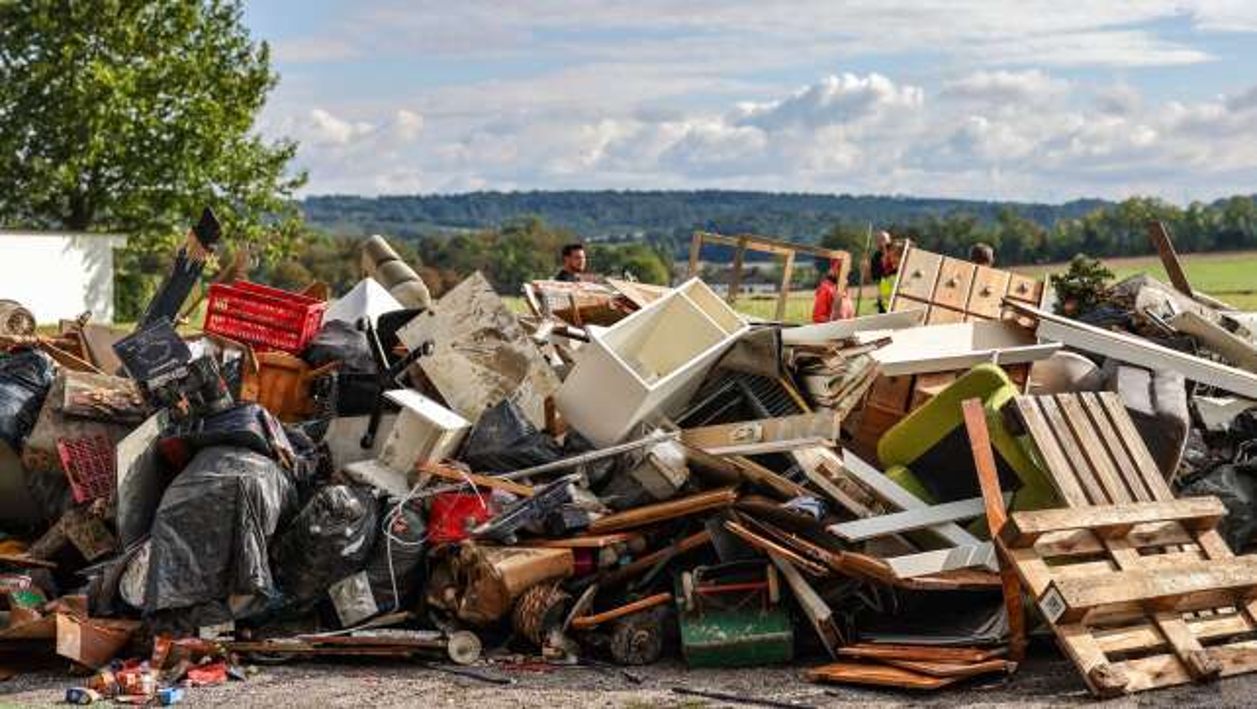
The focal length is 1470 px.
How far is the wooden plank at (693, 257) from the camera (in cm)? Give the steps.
Opposite edges: (699, 230), (691, 278)
Actual span ≈ 39.7 cm
Apparent span = √((699 − 691)² + (278 − 230)²) = 49 px
Depth = focal length × actual span / apparent span = 1470 × 39.7 / 49 = 1191.0 cm
